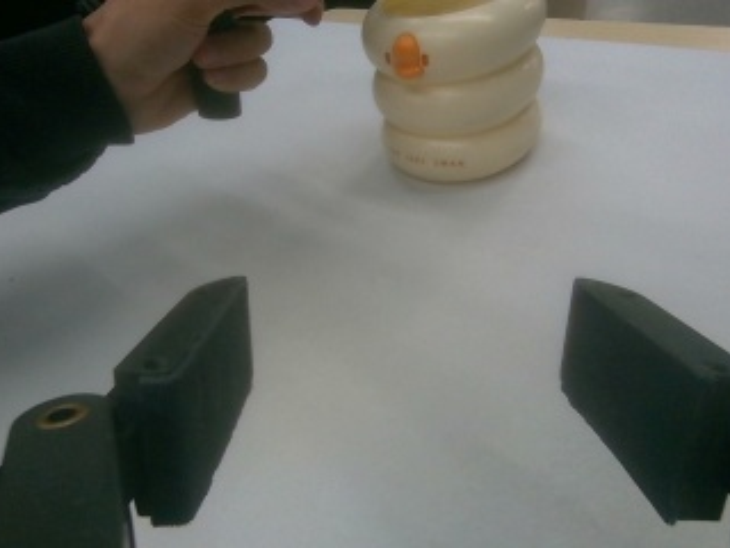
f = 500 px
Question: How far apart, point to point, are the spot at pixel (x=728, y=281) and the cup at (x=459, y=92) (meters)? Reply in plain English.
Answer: Going straight from the spot at pixel (x=728, y=281) to the cup at (x=459, y=92) covers 0.160 meters.

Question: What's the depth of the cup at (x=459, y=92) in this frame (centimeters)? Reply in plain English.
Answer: From the lens, the cup at (x=459, y=92) is about 27.0 centimeters away.

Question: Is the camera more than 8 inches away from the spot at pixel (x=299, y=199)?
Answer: Yes

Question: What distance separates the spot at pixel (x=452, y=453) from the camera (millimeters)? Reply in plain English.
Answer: Along the camera's viewing axis, the spot at pixel (x=452, y=453) is 193 millimeters out.

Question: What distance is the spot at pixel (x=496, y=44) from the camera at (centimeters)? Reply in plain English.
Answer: The z-distance from the camera to the spot at pixel (x=496, y=44) is 25.4 centimeters.

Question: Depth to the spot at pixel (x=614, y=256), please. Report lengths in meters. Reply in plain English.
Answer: In this image, the depth of the spot at pixel (x=614, y=256) is roughly 0.248 meters.

